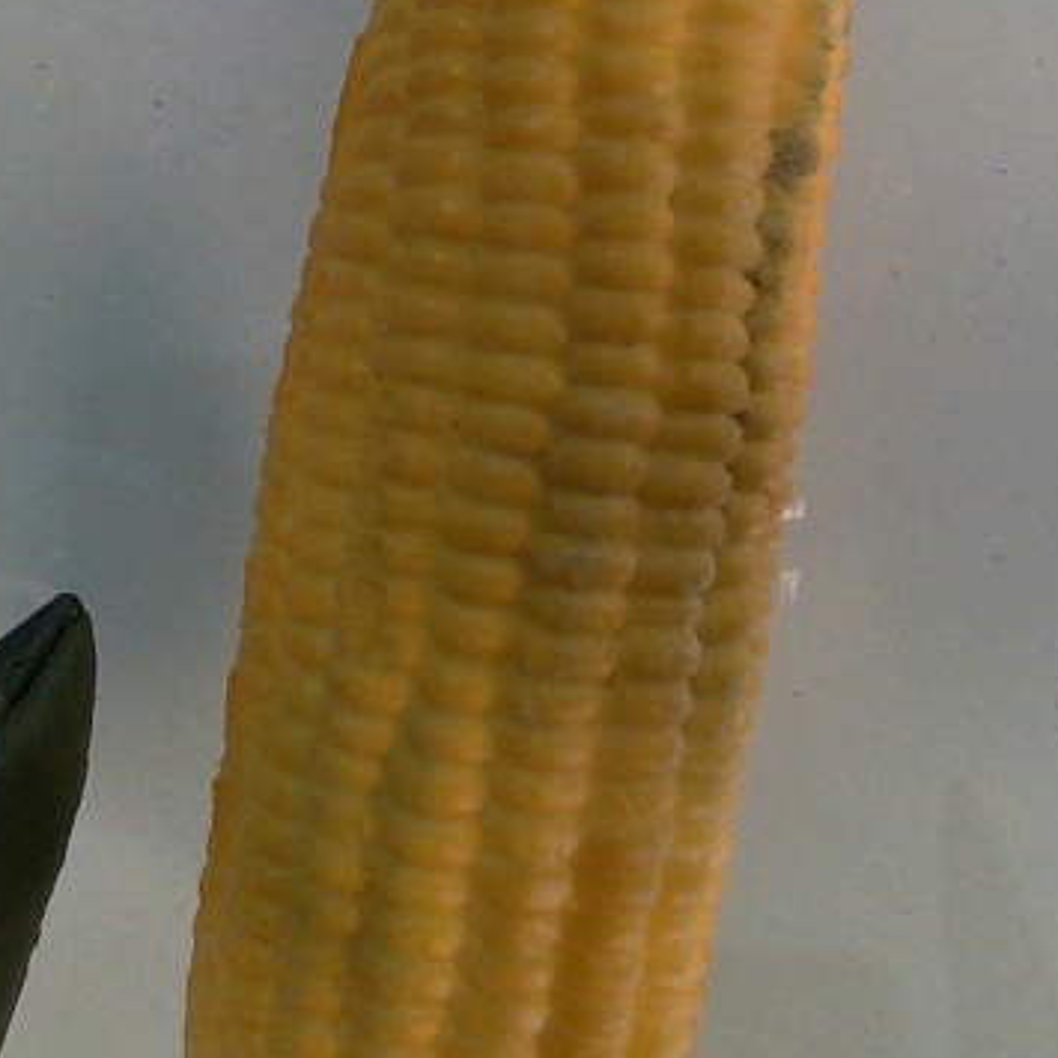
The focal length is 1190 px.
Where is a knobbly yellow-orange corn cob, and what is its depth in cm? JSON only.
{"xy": [543, 248], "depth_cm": 8.9}
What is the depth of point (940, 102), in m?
0.132
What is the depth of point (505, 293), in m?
0.090
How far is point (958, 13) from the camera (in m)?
0.131
